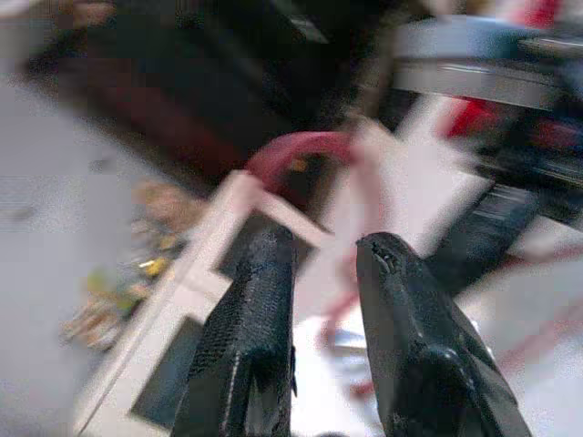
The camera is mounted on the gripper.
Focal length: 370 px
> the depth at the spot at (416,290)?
approximately 68 millimeters
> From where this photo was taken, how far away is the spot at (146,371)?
approximately 903 millimeters
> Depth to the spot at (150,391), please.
approximately 909 millimeters
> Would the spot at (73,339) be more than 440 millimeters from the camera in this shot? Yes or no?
yes
